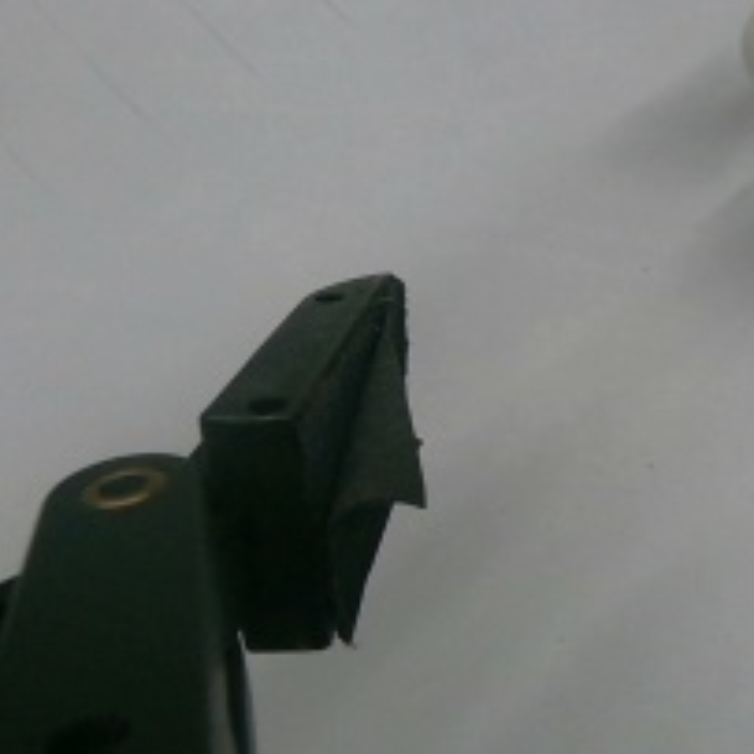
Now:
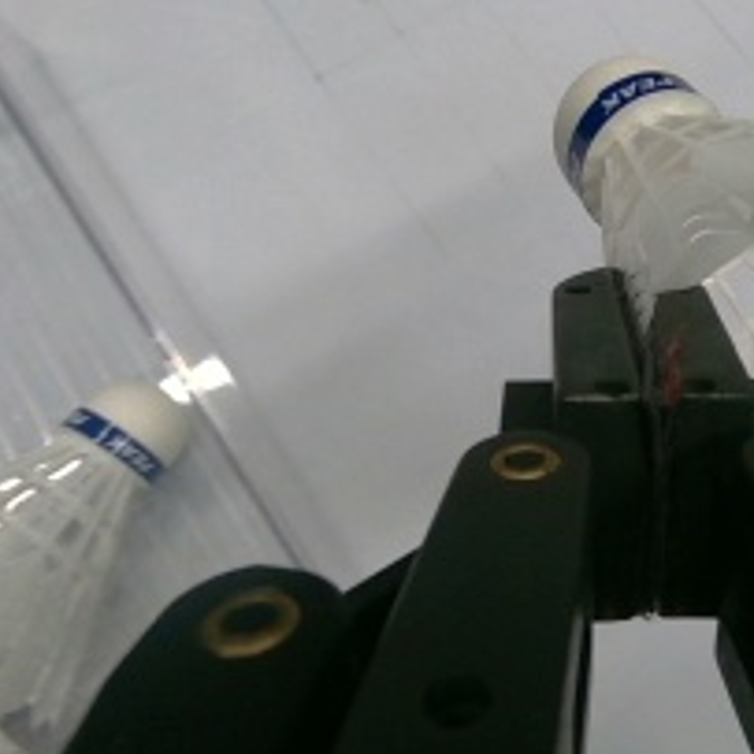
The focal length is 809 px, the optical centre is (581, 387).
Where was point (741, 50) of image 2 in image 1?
[335, 6]
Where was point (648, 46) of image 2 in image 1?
[220, 11]
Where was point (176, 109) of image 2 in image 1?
out of view
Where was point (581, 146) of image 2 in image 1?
moved
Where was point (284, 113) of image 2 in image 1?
out of view
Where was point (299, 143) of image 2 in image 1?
out of view
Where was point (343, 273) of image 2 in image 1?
out of view
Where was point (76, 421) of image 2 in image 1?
out of view
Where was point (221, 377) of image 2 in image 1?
out of view
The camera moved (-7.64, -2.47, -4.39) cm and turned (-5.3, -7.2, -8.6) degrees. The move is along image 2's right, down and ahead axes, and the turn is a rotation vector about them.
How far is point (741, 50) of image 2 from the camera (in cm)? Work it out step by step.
Same point in image 1: (335, 6)
Lens distortion: small
Without the rotation = (335, 6) rotated by (5.3, 7.2, 8.6) degrees = (499, -105)
Disparity in x = 499 − 741 = -242 px
Pixels from centre = 499 − 581 = -82 px
Depth = (focal length × move right − pixels from centre × move ahead) / disparity = (809 × (-7.64) − (-82) × (-4.39)) / (-242) = (-6180.76 − 359.98) / (-242) = -6540.74 / (-242) = 27.0 cm
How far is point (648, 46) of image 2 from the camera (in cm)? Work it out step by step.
Same point in image 1: (220, 11)
Lens distortion: small
Without the rotation = (220, 11) rotated by (5.3, 7.2, 8.6) degrees = (386, -109)
Disparity in x = 386 − 648 = -262 px
Pixels from centre = 386 − 581 = -195 px
Depth = (focal length × move right − pixels from centre × move ahead) / disparity = (809 × (-7.64) − (-195) × (-4.39)) / (-262) = (-6180.76 − 856.05) / (-262) = -7036.81 / (-262) = 26.9 cm
